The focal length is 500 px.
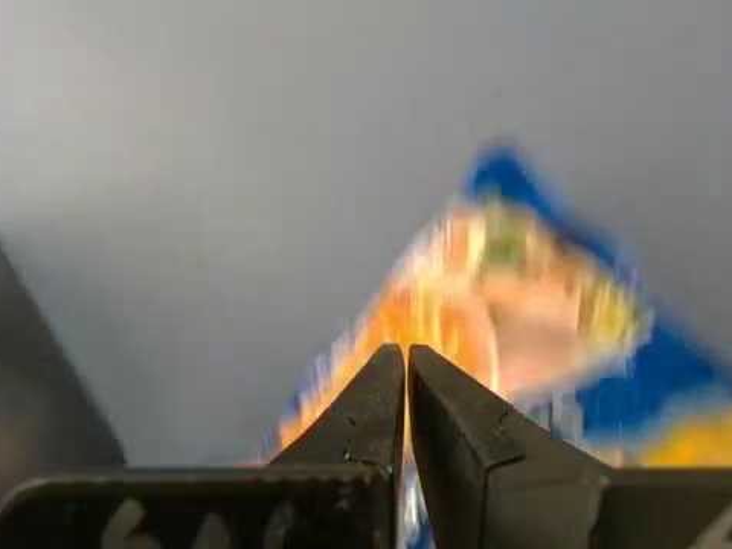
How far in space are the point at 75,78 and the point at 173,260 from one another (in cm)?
10.9

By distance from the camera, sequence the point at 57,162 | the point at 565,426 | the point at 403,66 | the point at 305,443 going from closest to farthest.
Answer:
the point at 305,443, the point at 565,426, the point at 403,66, the point at 57,162

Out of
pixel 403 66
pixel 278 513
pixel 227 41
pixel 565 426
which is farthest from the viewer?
pixel 227 41

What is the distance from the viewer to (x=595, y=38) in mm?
145

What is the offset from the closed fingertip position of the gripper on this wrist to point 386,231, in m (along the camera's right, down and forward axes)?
(-0.002, -0.034, 0.050)

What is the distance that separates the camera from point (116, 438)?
18.6 cm

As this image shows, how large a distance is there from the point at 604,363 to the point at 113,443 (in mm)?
173

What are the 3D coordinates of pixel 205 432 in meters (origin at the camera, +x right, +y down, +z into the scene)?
(-0.057, 0.056, 0.173)

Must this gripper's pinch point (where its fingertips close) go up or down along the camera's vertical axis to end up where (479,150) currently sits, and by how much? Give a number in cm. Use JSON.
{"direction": "up", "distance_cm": 5.8}

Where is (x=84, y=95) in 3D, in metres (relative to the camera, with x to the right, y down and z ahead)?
(-0.127, -0.081, 0.220)

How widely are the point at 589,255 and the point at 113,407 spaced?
0.176 metres

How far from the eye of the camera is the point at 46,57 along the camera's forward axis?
233 mm

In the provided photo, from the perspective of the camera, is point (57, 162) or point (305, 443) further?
point (57, 162)

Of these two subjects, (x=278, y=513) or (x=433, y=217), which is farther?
(x=433, y=217)

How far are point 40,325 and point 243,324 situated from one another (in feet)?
0.320

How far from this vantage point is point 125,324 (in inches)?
7.57

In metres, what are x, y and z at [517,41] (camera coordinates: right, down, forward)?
(0.047, -0.072, 0.153)

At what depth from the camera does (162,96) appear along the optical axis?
0.663 feet

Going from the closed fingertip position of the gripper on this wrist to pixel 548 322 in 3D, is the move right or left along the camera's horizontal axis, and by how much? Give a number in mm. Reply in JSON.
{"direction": "right", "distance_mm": 32}

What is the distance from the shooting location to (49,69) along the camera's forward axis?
0.231 m

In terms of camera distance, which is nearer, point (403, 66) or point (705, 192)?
point (705, 192)

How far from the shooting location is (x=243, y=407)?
16.9cm

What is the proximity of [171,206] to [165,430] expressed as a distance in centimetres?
8.5

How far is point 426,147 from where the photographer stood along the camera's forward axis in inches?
6.24

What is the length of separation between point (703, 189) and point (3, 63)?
30.5 cm

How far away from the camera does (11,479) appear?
0.145 m

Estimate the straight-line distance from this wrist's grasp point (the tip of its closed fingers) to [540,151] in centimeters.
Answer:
7.9
